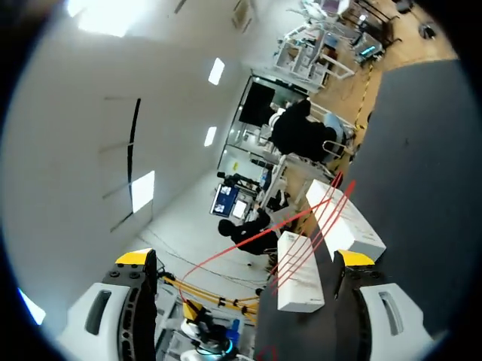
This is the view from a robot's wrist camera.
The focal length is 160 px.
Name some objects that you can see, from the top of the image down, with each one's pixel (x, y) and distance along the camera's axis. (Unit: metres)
black screen: [259, 98], 1.918 m
computer monitor: [225, 198], 2.683 m
computer monitor: [240, 206], 2.749 m
white box: [351, 232], 0.218 m
white box: [303, 292], 0.316 m

